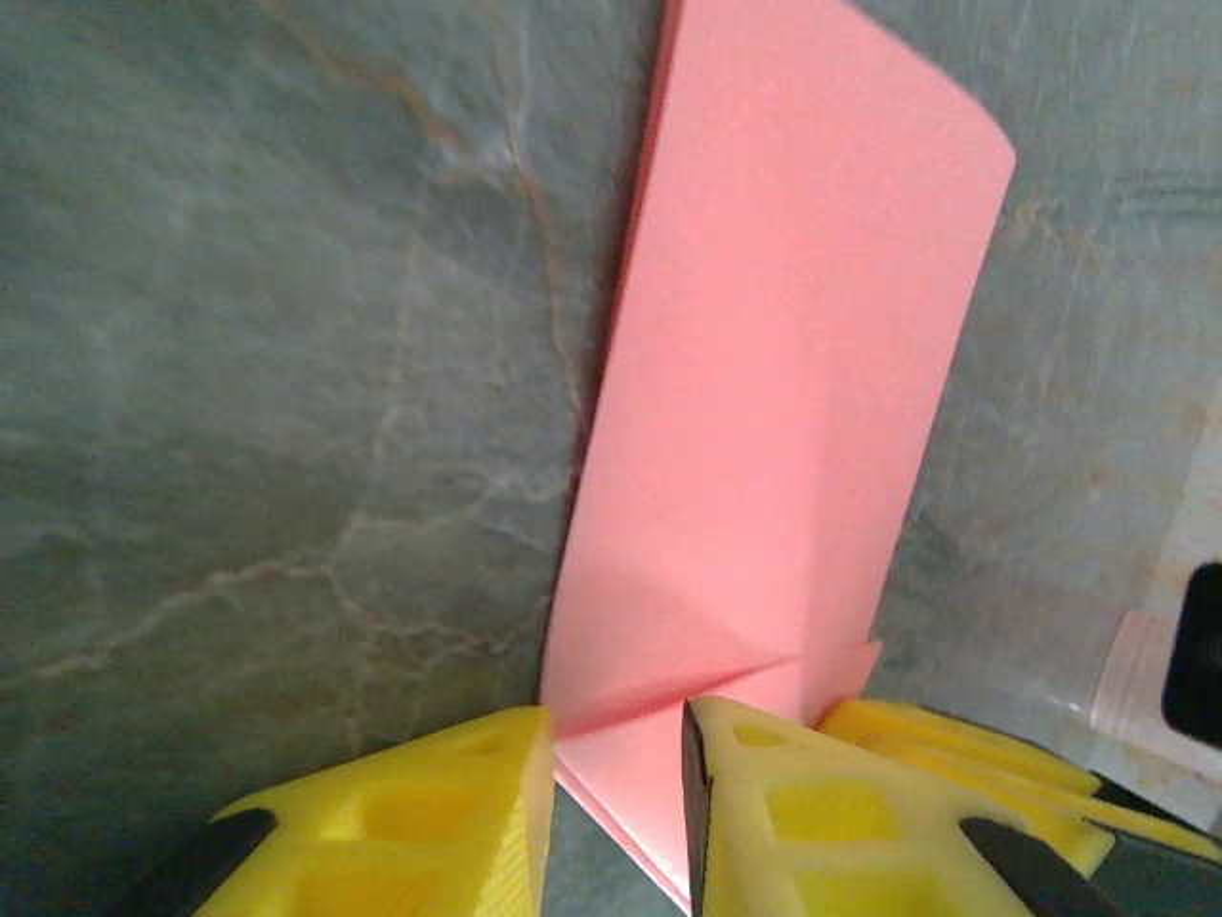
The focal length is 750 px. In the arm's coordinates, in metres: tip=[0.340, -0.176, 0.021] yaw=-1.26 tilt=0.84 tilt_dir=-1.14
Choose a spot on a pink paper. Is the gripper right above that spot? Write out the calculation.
Pink paper: at (821, 190)
Spot straight below the gripper: (565, 709)
Error right in the picture ≈ 0.055 m
Error up in the picture ≈ 0.062 m
Picture right, in the arm's axes = (cos(yaw), sin(yaw)) = (cos(-1.26), sin(-1.26)) = (0.306, -0.952)
Picture up, in the arm's axes = (-sin(yaw), cos(yaw)) = (0.952, 0.306)
Move = error right × picture right + error up × picture up = 0.055 × (0.306, -0.952) + 0.062 × (0.952, 0.306) = (0.076, -0.033) m
Target = tip + move = (0.340, -0.176) + (0.076, -0.033) = (0.416, -0.209) m
Length of the move = √(0.076² + (-0.033)²) = 0.083 m
Lined up (within 0.02 m)? 0.083 ≥ 0.02, so no
